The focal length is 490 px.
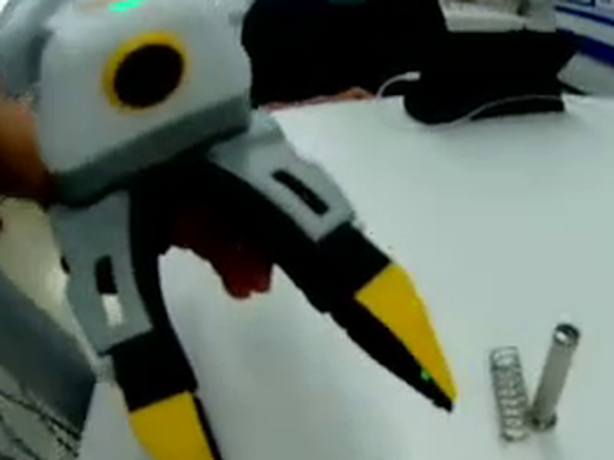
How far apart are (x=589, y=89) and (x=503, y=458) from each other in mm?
3955

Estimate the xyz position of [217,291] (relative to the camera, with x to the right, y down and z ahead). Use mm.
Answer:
(-61, 40, 329)

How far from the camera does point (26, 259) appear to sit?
239.7 cm

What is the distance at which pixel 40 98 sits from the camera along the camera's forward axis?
134mm

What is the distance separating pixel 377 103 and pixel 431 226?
1.200 feet

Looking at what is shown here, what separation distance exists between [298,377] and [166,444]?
0.132 meters

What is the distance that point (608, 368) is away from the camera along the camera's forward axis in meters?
0.220

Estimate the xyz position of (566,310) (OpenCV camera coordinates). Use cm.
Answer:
(15.7, 4.3, 26.6)

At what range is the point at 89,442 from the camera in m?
0.230

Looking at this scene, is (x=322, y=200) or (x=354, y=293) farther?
(x=322, y=200)

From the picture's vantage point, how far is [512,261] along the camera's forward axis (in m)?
0.315

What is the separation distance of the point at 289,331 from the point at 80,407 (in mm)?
141

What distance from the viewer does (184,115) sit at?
16.4cm

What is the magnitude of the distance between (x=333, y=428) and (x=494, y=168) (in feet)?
1.078

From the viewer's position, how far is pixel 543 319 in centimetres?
26.1

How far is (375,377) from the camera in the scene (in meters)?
0.241

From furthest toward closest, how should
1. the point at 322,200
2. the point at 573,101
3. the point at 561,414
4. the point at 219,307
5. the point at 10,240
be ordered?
1. the point at 10,240
2. the point at 573,101
3. the point at 219,307
4. the point at 561,414
5. the point at 322,200

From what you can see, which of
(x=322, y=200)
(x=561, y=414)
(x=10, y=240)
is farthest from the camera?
(x=10, y=240)

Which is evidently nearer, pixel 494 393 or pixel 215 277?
pixel 494 393

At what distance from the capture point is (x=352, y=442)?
0.208m

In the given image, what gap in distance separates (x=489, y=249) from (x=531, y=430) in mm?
157

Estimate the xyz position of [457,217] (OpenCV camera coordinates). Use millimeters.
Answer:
(116, -13, 374)

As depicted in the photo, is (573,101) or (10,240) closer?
(573,101)
